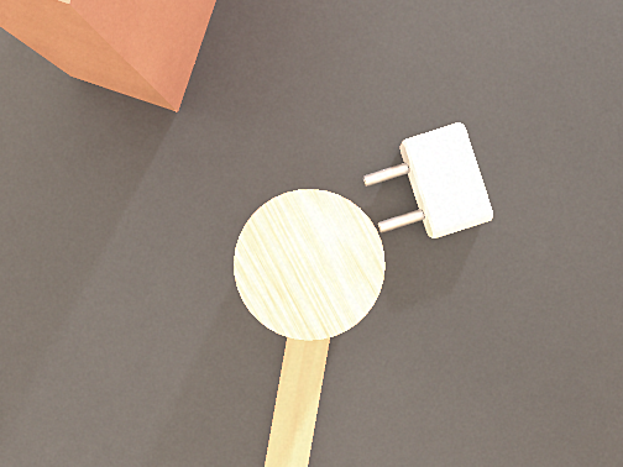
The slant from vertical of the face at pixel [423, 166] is 90°.
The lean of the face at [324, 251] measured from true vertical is 90°.
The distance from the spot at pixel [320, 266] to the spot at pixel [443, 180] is 7.4 centimetres.
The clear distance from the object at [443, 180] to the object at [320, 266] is 0.6 centimetres.
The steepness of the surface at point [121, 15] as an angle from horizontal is 90°.
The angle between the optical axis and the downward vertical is 1°.
